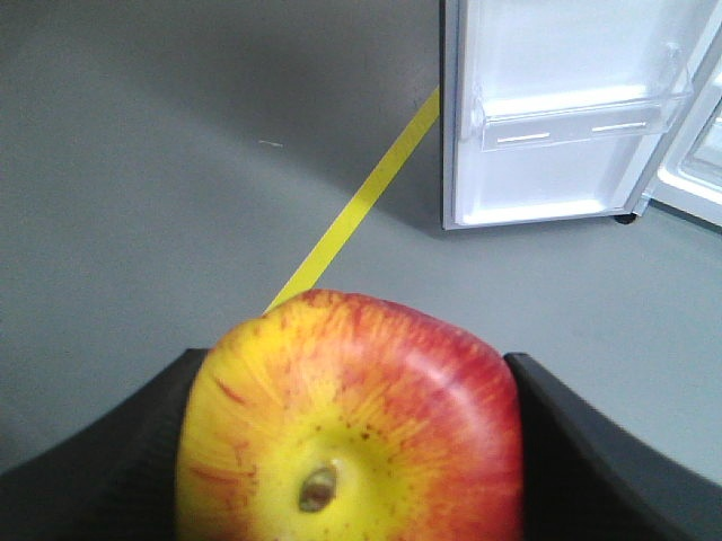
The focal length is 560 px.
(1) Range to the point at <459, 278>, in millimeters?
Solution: 1199 mm
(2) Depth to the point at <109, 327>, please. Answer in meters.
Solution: 1.26 m
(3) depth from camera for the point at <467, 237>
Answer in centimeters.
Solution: 124 cm
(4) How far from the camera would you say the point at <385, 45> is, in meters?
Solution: 1.56 m
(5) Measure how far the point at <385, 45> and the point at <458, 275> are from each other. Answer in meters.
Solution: 0.74 m
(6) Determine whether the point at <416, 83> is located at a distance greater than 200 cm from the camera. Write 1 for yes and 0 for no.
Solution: 0
